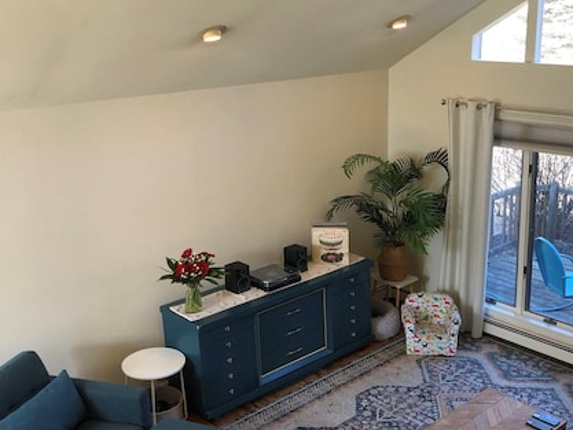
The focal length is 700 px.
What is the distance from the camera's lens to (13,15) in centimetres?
307

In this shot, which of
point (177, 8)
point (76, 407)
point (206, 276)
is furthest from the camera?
point (206, 276)

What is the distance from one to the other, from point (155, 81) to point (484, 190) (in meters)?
2.82

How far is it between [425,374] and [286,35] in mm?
2830

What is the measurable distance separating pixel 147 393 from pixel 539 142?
134 inches

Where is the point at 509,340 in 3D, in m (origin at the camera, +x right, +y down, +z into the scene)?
(1.90, 1.06, 5.95)

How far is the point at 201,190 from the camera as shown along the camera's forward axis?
5.28m

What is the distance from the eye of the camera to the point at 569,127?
509cm

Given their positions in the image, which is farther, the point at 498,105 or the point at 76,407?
the point at 498,105

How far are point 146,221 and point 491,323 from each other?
3.08 m

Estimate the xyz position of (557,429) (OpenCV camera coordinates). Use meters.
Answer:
(1.59, 1.26, 4.12)

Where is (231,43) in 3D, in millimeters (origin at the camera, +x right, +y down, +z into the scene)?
(-343, -1074, 4362)

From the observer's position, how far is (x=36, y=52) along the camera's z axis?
355cm

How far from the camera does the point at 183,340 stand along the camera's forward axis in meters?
4.97

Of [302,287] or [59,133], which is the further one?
[302,287]

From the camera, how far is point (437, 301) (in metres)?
5.85

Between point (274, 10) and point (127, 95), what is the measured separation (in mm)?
1247

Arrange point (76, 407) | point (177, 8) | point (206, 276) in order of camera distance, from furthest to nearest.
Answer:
point (206, 276), point (76, 407), point (177, 8)

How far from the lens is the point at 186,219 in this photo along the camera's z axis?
525 cm

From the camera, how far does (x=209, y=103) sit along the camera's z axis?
5175mm

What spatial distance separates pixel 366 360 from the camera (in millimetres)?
5767

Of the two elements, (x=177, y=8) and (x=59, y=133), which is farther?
(x=59, y=133)

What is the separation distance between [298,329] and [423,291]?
1548 mm
